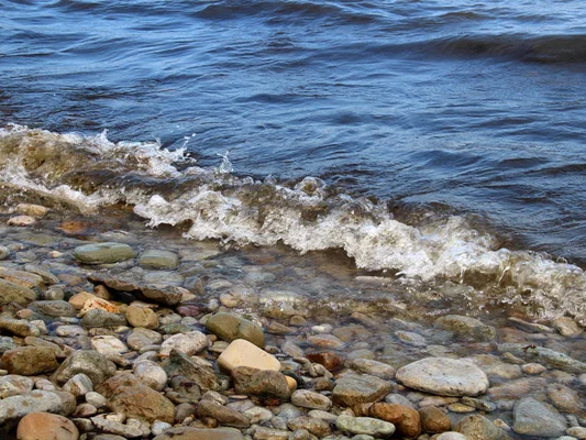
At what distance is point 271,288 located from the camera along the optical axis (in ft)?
15.4

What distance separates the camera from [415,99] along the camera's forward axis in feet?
29.0

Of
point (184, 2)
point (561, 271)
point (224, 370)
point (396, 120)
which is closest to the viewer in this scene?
point (224, 370)

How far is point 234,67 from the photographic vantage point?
11093mm

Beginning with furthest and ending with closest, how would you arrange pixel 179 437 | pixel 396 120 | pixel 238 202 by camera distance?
pixel 396 120
pixel 238 202
pixel 179 437

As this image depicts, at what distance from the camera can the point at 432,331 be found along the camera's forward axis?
4.19m

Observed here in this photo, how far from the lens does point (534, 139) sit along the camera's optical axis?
7214 millimetres

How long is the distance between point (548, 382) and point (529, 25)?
9.63m

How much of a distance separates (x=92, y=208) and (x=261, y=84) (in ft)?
14.0

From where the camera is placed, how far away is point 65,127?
8503 millimetres

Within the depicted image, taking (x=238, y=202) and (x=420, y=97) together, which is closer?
(x=238, y=202)

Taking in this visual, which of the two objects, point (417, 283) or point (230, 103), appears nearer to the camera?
point (417, 283)

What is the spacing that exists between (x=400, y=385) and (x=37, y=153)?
487 centimetres

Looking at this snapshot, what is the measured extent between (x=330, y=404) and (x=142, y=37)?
38.2 ft

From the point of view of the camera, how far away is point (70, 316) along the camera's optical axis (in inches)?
160

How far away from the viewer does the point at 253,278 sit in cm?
487

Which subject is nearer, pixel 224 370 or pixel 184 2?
pixel 224 370

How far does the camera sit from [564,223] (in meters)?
5.42

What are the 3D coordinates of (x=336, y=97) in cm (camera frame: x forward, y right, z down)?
(919, 50, -139)

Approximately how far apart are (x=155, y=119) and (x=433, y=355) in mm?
5506

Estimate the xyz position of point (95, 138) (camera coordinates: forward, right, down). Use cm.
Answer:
(780, -190, -79)

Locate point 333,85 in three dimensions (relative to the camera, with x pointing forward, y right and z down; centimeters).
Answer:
(984, 50, -164)

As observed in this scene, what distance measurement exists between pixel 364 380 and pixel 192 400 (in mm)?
741
